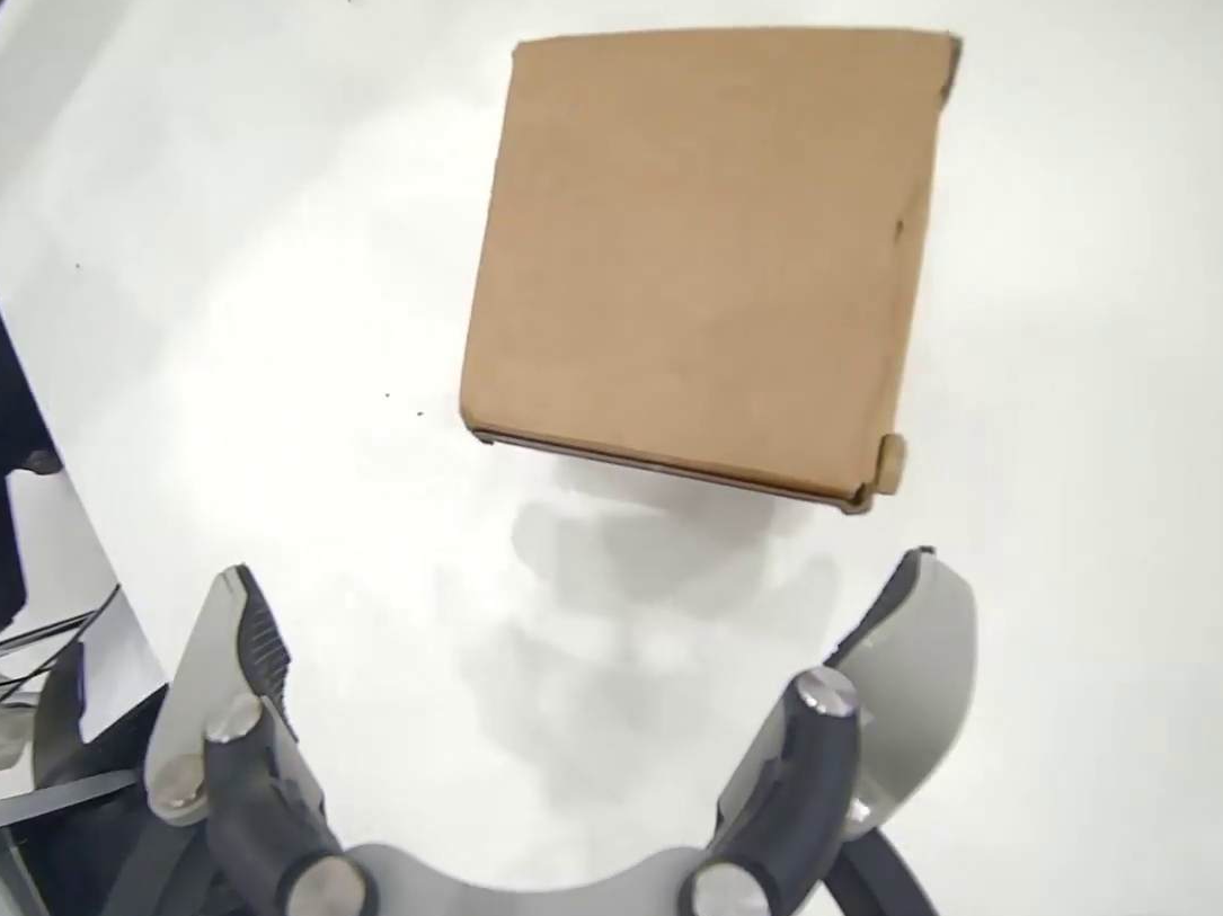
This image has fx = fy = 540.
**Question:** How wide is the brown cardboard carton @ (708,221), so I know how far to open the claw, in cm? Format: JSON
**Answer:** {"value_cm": 8}

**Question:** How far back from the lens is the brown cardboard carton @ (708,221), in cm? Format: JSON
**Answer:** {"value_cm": 9}

